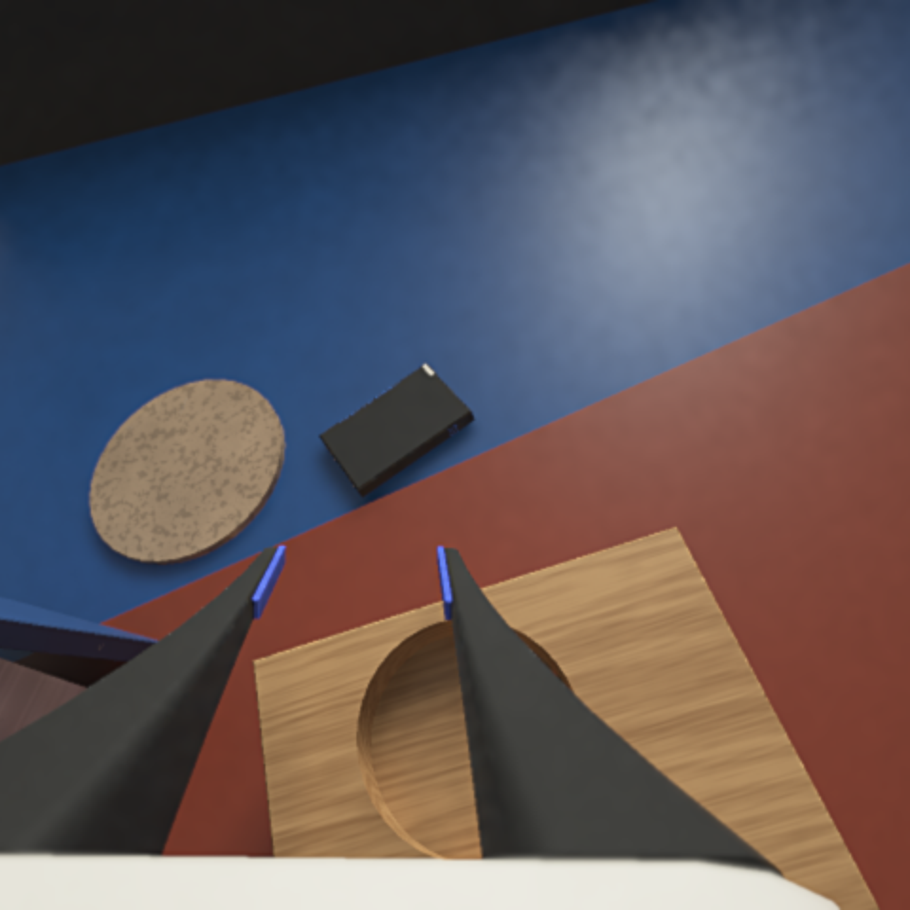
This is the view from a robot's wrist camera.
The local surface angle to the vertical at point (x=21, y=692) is 0 degrees.
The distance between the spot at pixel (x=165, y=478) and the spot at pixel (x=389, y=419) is 97mm.
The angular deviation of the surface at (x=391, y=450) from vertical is 89 degrees.
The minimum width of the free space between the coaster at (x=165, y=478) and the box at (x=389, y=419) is 17mm.
